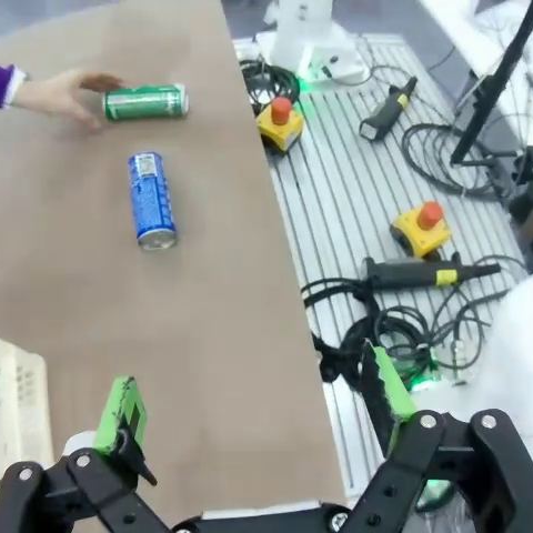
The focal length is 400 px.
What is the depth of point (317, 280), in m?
0.659
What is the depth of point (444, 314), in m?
0.619
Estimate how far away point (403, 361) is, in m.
0.555
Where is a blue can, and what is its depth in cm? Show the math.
Position in the image: (154, 224)
Endpoints: (132, 204), (169, 197)
Size in pixels = √((169 - 132)² + (204 - 197)²) = 38 px
Actual size ≈ 5.0 cm
Depth = focal length × actual size / size in pixels = 400 × 5.0 / 38 = 52.6 cm
